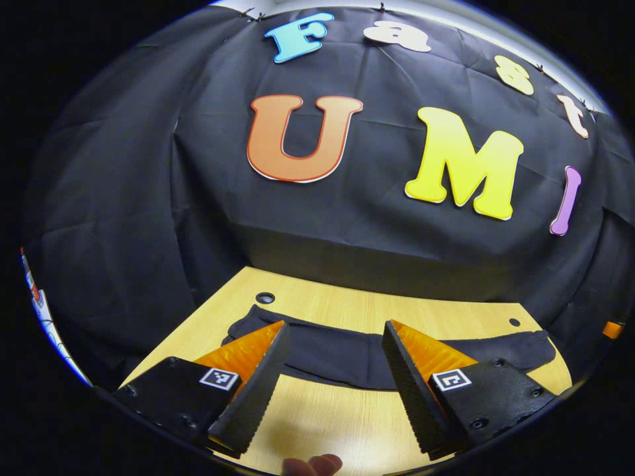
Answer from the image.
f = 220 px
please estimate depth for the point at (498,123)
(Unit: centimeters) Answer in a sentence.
From the viewpoint of this photo, the point at (498,123) is 36.8 cm away.
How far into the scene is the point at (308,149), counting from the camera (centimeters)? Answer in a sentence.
The point at (308,149) has a depth from the camera of 54.2 cm.
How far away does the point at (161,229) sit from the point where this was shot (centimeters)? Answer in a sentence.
From where the picture was taken, the point at (161,229) is about 59.9 cm away.
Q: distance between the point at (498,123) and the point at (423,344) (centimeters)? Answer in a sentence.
The 3D distance between the point at (498,123) and the point at (423,344) comes to 72.7 cm.
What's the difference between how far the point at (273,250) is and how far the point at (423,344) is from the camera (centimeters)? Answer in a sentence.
Along the depth axis, the point at (273,250) lies beyond the point at (423,344) by 57.9 cm.
